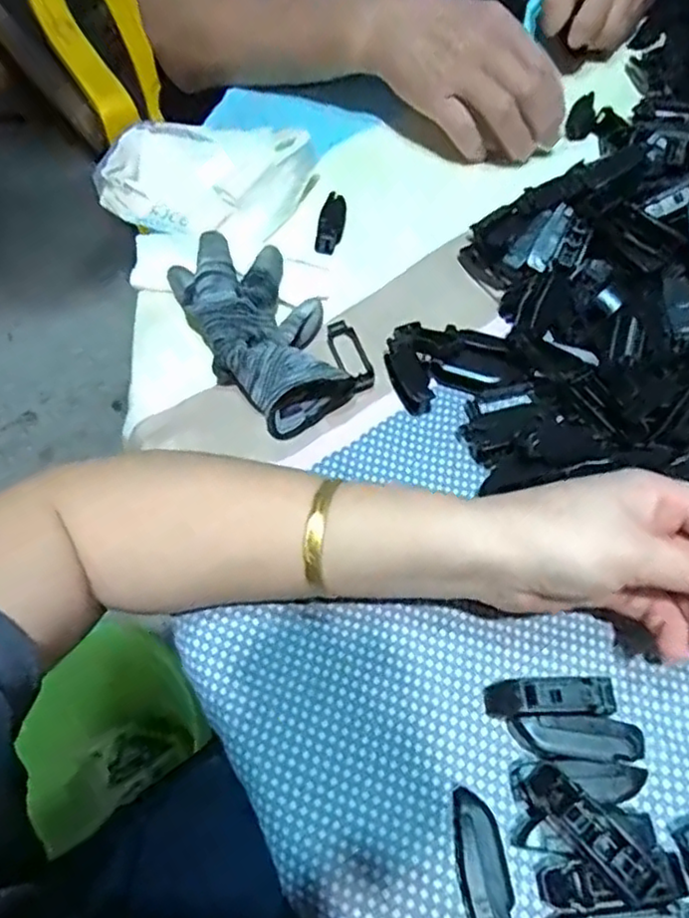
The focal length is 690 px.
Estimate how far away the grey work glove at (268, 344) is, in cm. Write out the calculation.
Edge pixels: (208, 231), (309, 428)
True size ≈ 13.2 cm
Size in pixels = √((309 − 208)² + (428 − 231)²) = 221 px
Depth = focal length × true size / size in pixels = 690 × 13.2 / 221 = 41.2 cm
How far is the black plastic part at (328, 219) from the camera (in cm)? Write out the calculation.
Edge pixels: (335, 191), (322, 254)
True size ≈ 4.6 cm
Size in pixels = √((335 − 322)² + (254 − 191)²) = 64 px
Depth = focal length × true size / size in pixels = 690 × 4.6 / 64 = 49.6 cm
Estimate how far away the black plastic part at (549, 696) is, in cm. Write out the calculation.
Edge pixels: (483, 700), (614, 694)
True size ≈ 6.0 cm
Size in pixels = √((614 − 483)² + (700 − 694)²) = 131 px
Depth = focal length × true size / size in pixels = 690 × 6.0 / 131 = 31.6 cm
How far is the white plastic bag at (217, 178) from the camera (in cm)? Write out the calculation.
Edge pixels: (93, 175), (306, 187)
True size ≈ 15.6 cm
Size in pixels = √((306 − 93)² + (187 − 175)²) = 213 px
Depth = focal length × true size / size in pixels = 690 × 15.6 / 213 = 50.5 cm
